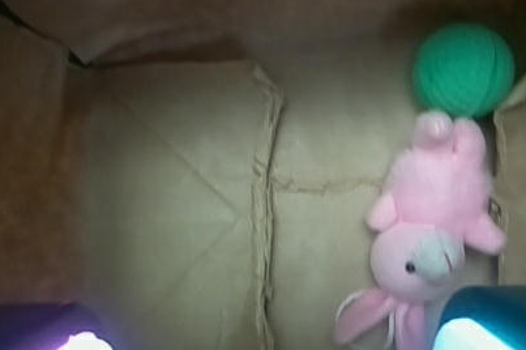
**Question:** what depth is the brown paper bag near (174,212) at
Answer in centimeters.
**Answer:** Depth: 20.0 centimeters.

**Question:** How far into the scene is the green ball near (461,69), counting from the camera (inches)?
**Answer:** Close to 6.5 inches.

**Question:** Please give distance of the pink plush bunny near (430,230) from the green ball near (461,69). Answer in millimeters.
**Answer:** Best guess: 64 millimeters.

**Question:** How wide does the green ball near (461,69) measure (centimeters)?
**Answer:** It measures about 3.9 centimeters.

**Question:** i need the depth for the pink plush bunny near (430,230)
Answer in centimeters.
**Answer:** 16.4 centimeters, roughly.

